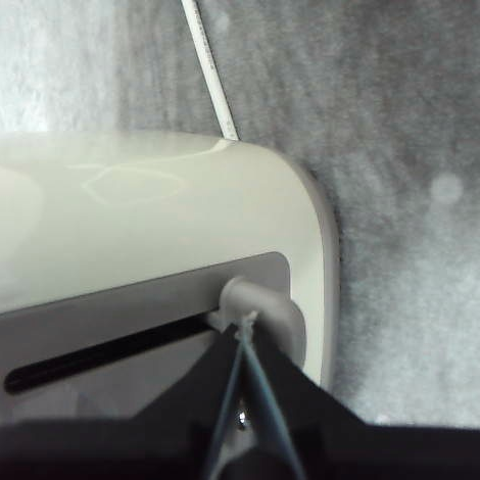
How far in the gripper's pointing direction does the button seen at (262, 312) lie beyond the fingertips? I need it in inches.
0.5 in
